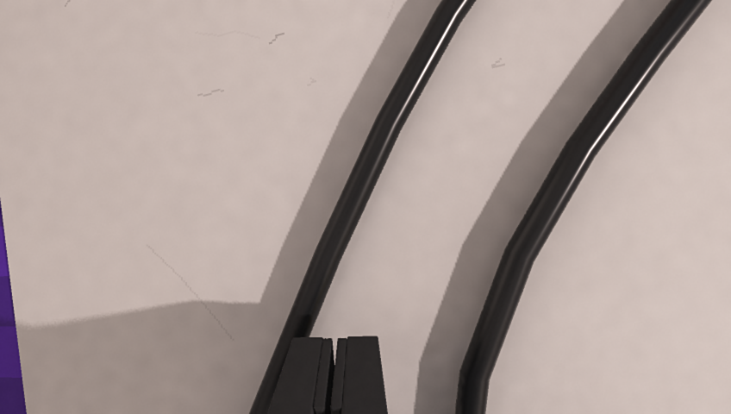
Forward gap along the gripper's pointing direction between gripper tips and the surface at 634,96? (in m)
0.024 m.
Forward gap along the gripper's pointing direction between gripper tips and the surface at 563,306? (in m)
0.010 m.
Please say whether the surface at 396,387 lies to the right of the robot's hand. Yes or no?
Yes.
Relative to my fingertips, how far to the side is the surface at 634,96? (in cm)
Right: 6.5 cm.
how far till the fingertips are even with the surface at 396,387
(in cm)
0.6 cm.
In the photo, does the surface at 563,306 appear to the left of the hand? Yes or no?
No.
